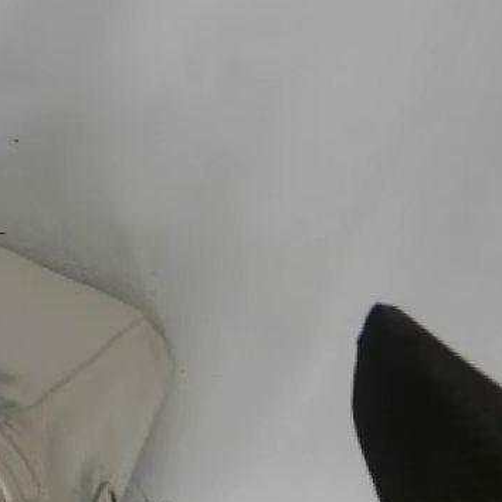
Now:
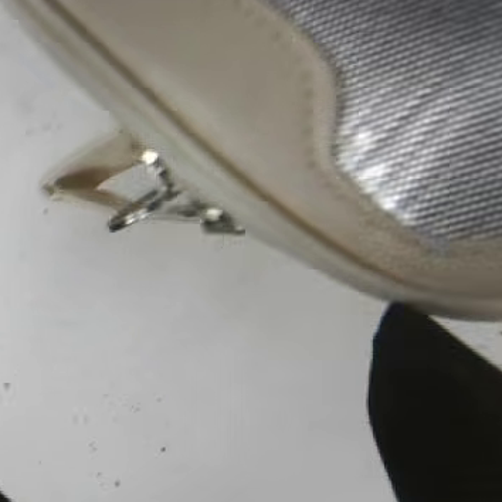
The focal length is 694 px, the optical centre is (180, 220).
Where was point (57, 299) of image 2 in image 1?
out of view
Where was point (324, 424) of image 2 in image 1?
out of view
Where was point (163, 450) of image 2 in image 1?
out of view
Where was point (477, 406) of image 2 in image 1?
on the gripper
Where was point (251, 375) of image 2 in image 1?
out of view
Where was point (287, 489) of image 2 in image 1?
out of view
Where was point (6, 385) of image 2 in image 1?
out of view
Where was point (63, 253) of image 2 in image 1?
out of view
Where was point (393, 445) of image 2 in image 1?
on the gripper
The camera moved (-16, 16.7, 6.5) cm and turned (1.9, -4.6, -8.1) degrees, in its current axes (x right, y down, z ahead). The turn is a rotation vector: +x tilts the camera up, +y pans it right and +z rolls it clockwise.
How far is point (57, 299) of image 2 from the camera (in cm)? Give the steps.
Same point in image 1: out of view, so can't triangulate
Depth by eye ~ 29.0 cm
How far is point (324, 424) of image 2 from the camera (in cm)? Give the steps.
Same point in image 1: out of view, so can't triangulate
Depth by eye ~ 25.1 cm
